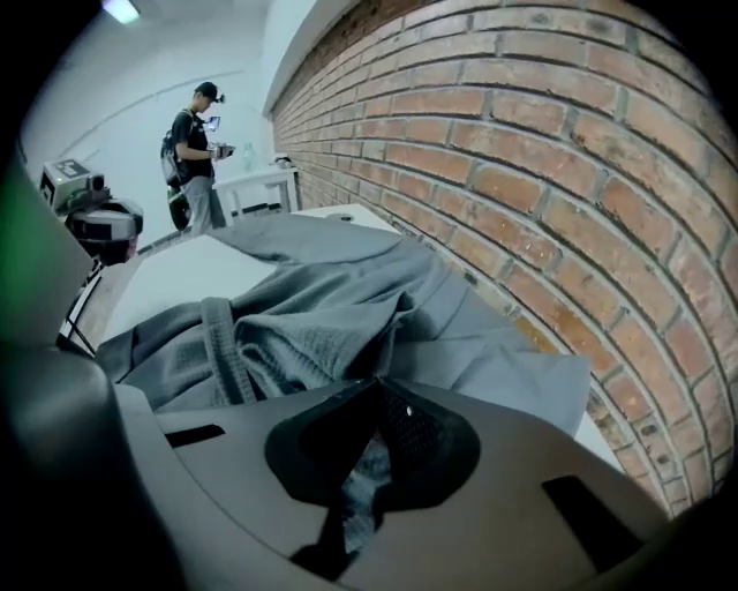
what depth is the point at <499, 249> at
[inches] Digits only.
9.7
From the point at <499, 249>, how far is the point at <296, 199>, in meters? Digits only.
1.426
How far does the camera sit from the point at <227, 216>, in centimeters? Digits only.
95.7
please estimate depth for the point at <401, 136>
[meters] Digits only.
0.309
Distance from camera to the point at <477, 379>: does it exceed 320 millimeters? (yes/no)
no
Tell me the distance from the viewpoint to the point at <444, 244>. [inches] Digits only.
13.2
